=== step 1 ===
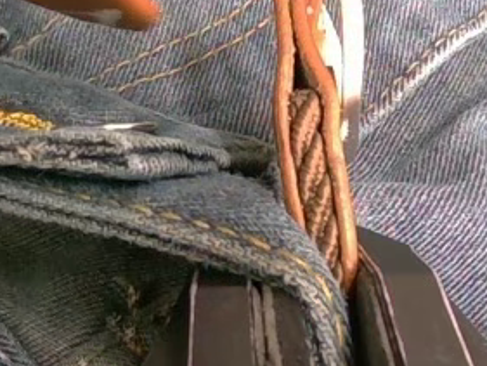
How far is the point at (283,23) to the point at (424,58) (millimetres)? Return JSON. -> {"answer_mm": 70}
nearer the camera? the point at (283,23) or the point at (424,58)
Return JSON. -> {"answer": "point at (283,23)"}
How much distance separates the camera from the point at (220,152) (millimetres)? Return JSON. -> {"answer_mm": 94}
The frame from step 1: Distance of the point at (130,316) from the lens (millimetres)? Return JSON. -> {"answer_mm": 111}
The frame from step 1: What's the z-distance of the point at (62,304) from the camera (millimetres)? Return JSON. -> {"answer_mm": 115}
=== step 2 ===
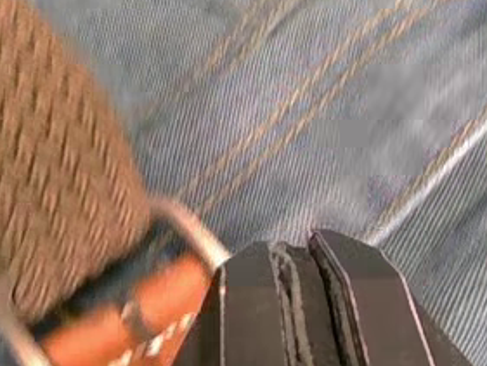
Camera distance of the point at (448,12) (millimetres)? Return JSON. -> {"answer_mm": 178}
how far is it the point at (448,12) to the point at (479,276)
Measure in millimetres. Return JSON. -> {"answer_mm": 75}
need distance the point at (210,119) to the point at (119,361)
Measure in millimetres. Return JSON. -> {"answer_mm": 73}
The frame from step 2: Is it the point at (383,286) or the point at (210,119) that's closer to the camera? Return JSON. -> {"answer": "point at (383,286)"}
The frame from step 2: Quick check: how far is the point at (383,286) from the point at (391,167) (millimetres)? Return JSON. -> {"answer_mm": 87}
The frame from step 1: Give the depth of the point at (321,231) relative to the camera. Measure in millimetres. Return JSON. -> {"answer_mm": 78}
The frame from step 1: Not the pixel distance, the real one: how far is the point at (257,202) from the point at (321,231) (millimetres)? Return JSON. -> {"answer_mm": 8}
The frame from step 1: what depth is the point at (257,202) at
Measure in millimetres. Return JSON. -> {"answer_mm": 79}
